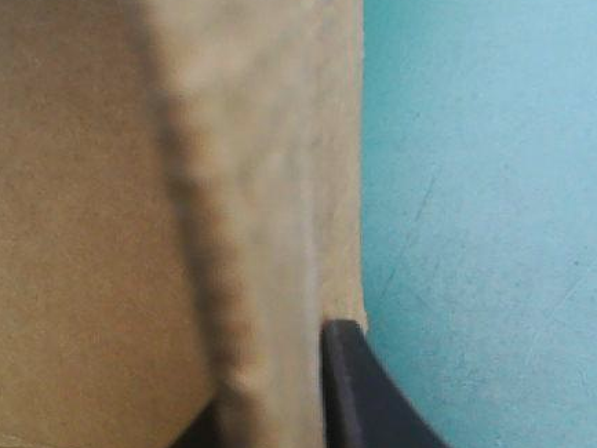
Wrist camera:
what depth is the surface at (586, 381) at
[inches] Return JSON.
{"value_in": 12.6}
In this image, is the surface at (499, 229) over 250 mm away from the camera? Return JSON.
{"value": true}
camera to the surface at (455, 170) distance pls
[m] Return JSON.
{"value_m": 0.361}
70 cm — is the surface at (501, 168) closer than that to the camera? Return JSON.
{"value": true}
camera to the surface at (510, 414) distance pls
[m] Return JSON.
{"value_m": 0.324}
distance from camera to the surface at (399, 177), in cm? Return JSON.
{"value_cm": 36.5}
